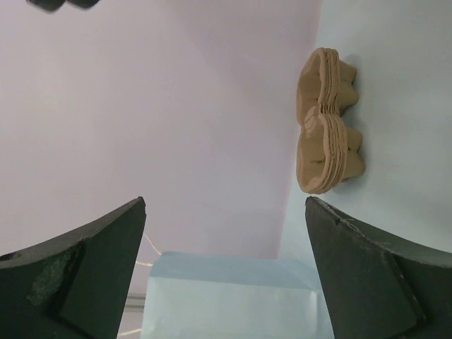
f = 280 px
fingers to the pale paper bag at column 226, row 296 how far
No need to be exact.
about 24 centimeters
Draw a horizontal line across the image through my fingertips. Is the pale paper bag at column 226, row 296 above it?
no
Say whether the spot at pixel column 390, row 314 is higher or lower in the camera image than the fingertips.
lower
